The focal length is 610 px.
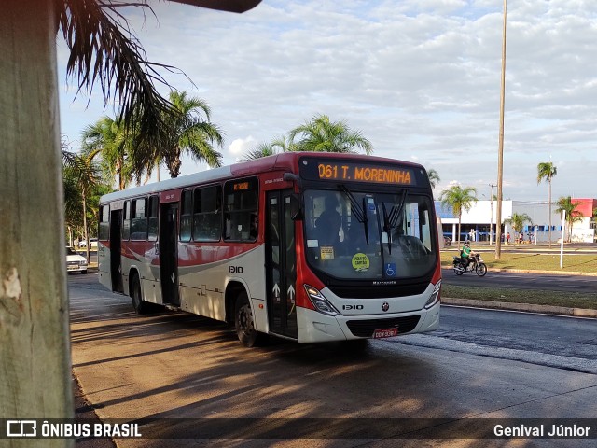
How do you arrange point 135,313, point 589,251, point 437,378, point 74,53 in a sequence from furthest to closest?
point 589,251 > point 135,313 > point 437,378 > point 74,53

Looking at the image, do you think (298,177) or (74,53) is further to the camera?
(298,177)

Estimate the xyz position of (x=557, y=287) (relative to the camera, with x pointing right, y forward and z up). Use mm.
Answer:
(8558, 20109, -2112)

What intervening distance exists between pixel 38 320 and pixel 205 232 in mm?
9279

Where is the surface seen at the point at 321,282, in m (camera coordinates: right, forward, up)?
(0.31, 8.28, -0.79)

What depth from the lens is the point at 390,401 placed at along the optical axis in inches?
264

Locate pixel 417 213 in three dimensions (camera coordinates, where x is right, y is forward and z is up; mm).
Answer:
(1830, 9359, 165)

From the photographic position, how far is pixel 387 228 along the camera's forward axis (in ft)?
29.2

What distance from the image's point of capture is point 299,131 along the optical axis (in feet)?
91.4

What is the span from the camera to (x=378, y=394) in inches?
277

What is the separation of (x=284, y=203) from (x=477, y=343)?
416 centimetres

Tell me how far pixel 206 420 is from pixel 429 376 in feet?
10.3

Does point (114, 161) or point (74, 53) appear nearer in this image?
point (74, 53)

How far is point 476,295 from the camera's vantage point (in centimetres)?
1686

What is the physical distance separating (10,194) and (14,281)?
0.30 meters

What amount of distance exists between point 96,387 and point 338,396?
3.04m

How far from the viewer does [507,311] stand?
1440 centimetres

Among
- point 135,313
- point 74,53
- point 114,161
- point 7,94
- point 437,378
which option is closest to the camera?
point 7,94

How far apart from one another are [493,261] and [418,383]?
1195 inches

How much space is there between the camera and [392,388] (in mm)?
7289

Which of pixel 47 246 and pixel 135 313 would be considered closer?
pixel 47 246

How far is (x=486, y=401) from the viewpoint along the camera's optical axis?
6.61 meters

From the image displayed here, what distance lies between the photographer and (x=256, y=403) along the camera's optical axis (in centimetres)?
672
